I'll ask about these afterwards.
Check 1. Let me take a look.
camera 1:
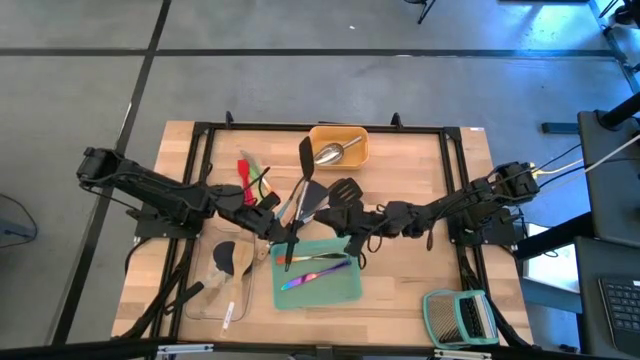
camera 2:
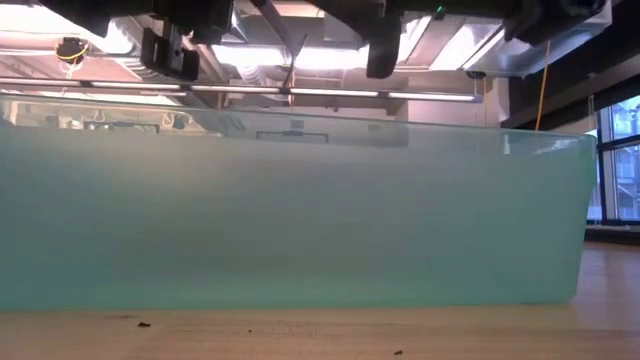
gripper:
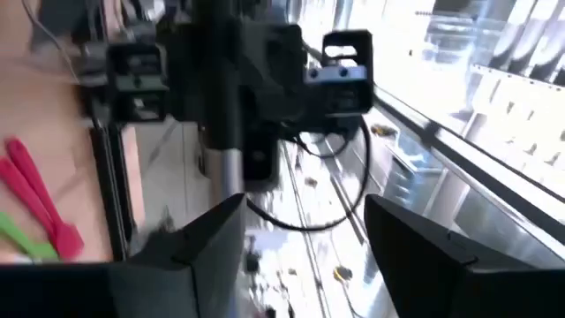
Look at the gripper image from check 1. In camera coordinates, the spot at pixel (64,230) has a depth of 0.40 metres.
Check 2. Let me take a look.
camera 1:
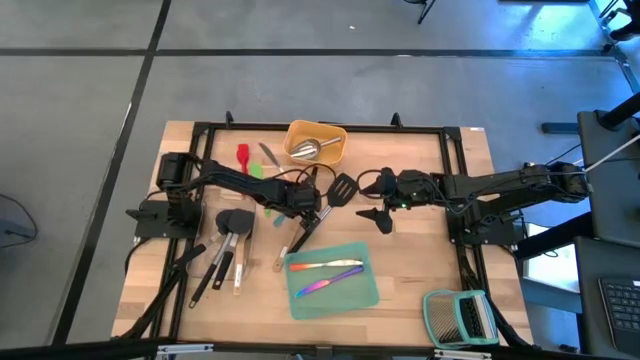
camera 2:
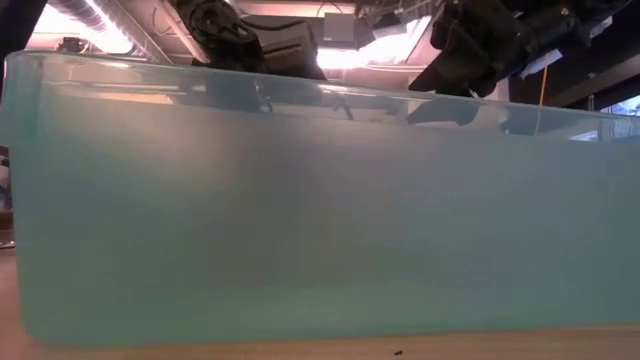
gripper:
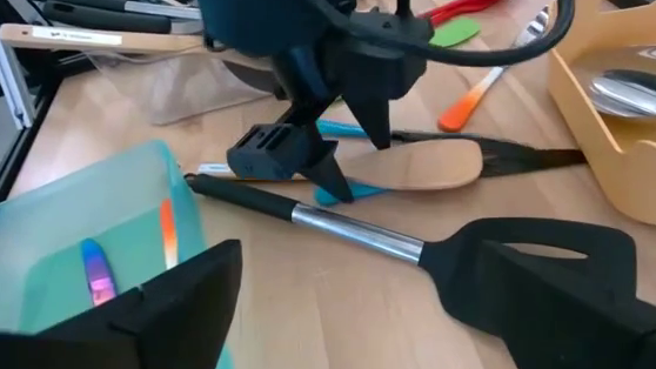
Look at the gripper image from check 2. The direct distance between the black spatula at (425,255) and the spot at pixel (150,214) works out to 0.26 metres.
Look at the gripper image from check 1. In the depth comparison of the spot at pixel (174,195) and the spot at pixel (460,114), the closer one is the spot at pixel (460,114).
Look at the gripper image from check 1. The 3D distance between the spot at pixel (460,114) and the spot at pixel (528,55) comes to 0.71 metres.
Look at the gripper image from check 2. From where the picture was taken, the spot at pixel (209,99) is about 0.44 metres away.
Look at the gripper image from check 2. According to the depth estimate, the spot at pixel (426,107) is 0.38 metres from the camera.
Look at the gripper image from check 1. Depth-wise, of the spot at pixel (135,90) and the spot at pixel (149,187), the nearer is the spot at pixel (135,90).
